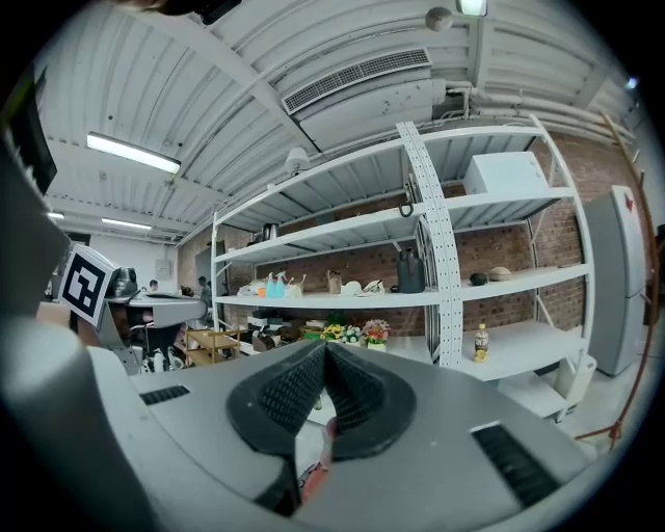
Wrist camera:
1. Measure the straight-line distance from the point at (x=342, y=330) to the point at (x=391, y=184). Answer in cm. Tell me briefly.
My estimate is 121.6 cm.
2. Which of these two is further from the camera: the point at (x=429, y=325), the point at (x=342, y=262)? Tell me briefly.
Looks like the point at (x=342, y=262).
3. Estimate depth: the point at (x=391, y=184). Answer in cm. Tell me briefly.
It's 116.8 cm away.
4. i need the depth for the point at (x=352, y=203)
Answer in cm. Tell me briefly.
The point at (x=352, y=203) sits about 143.1 cm away.
